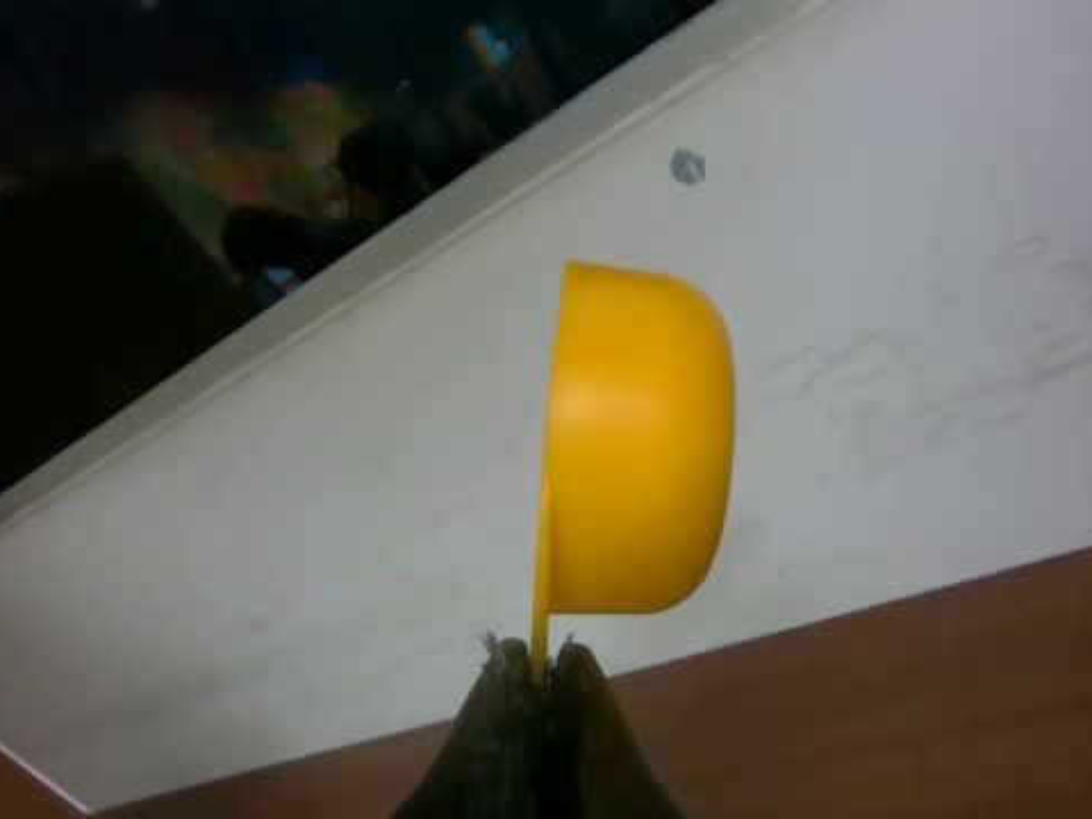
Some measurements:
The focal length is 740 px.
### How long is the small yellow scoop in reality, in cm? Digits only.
5

